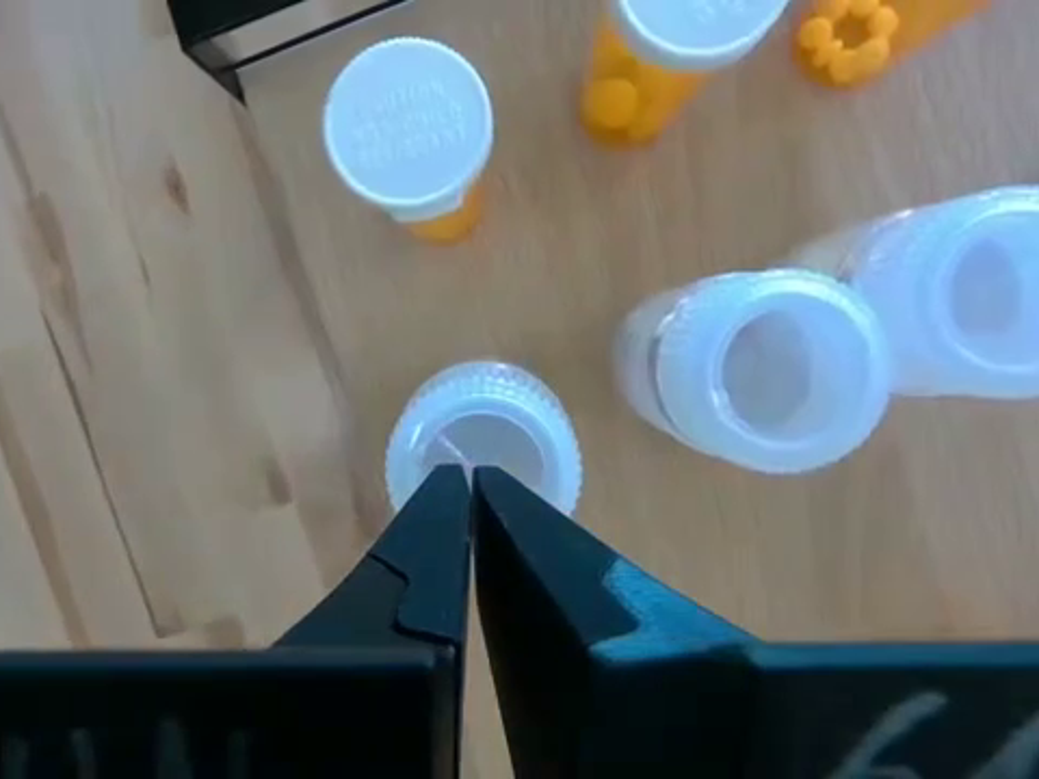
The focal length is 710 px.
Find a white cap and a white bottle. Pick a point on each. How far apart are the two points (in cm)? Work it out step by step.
White cap: at (408, 109), depth ≈ 11.1 cm
White bottle: at (754, 368), depth ≈ 11.7 cm
Offset across the image ≈ 7.0 cm
Depth offset = 11.7 − 11.1 = 0.6 cm
Distance = √(offset across the image² + depth offset²) = √(7.0² + 0.6²) = 7.0 cm
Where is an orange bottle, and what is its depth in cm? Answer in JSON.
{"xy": [667, 42], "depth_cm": 10.7}
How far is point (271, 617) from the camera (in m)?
0.337
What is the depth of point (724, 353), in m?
0.114
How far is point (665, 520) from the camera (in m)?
0.172
